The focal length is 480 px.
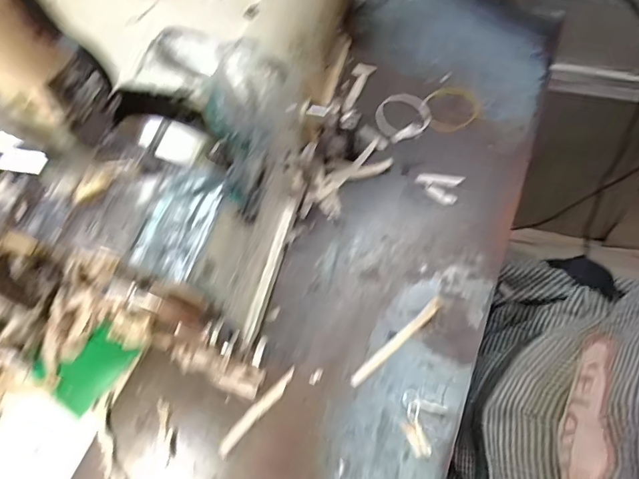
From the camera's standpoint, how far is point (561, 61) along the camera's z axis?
30.81 inches

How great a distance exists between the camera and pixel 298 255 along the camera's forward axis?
0.428 m

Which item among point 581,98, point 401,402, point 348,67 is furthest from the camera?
point 581,98

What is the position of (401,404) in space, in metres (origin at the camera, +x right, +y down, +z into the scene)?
(0.062, 0.125, 0.365)

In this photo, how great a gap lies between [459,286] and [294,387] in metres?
0.157

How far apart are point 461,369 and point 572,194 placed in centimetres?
83.9

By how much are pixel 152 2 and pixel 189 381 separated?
1.005ft

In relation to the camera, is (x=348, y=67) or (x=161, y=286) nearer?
(x=161, y=286)

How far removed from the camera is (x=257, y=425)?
37.0cm

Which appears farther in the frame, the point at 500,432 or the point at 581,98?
the point at 581,98

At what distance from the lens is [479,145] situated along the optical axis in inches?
18.42

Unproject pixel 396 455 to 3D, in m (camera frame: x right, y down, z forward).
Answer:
(0.056, 0.157, 0.350)

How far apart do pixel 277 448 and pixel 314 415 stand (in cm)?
3.6

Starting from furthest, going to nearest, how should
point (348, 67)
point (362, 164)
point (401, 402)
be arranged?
1. point (348, 67)
2. point (362, 164)
3. point (401, 402)

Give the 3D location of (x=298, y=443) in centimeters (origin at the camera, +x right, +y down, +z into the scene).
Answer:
(-1.6, 15.3, 36.2)

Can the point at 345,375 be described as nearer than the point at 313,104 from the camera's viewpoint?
Yes

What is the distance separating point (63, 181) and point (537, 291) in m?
0.406

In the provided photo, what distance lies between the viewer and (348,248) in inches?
16.87

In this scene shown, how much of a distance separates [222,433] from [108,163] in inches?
8.47

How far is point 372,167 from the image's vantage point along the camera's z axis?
0.459 metres

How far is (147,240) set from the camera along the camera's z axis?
11.58 inches

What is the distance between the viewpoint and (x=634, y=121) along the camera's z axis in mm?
837

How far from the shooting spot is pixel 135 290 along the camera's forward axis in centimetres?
29.0
